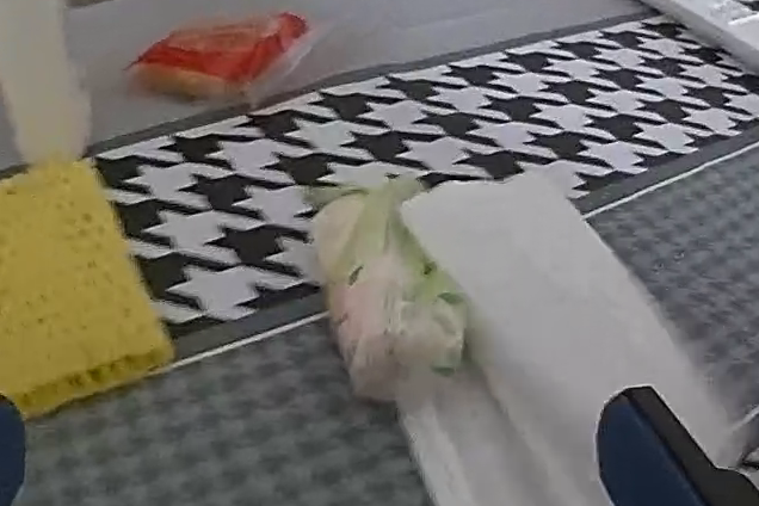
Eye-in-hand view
**What is the maximum extent of the red snack packet located at 227,57?**
around 3.2 inches

**Range to the red snack packet located at 227,57?**
around 13.4 inches

